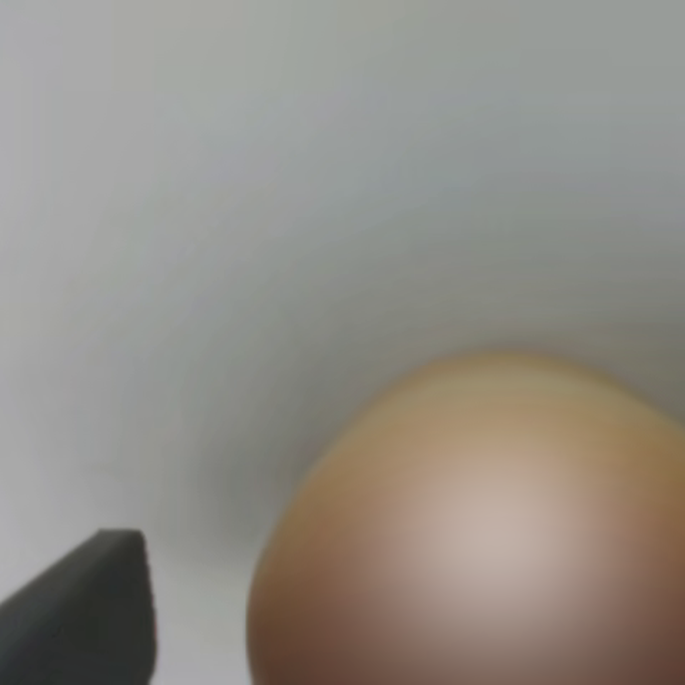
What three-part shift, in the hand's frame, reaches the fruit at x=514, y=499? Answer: The fingertips need to go 5 mm to the right, 23 mm up and 19 mm back.
